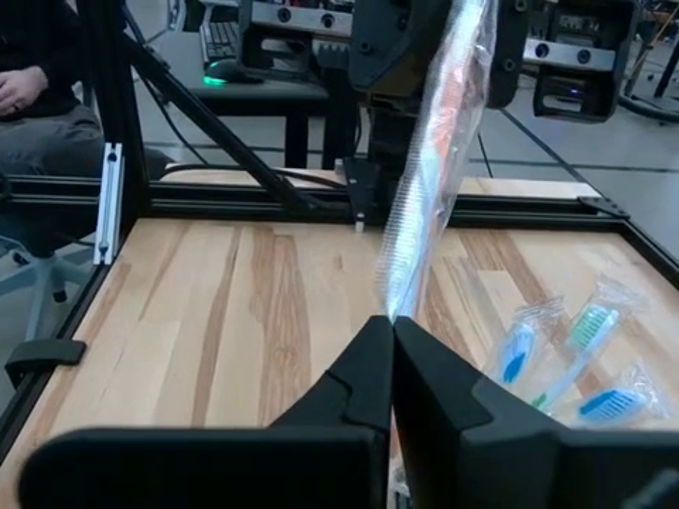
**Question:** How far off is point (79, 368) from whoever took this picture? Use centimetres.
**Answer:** That's 42.0 centimetres.

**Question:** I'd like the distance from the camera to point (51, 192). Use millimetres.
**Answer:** Around 641 millimetres.

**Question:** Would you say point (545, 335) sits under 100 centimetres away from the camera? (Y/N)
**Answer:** Y

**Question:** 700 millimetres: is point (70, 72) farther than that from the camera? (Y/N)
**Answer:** Y

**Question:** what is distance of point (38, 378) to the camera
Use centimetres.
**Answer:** I'd estimate 41.1 centimetres.

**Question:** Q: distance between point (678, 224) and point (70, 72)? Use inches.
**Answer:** Around 122.7 inches, point to point.

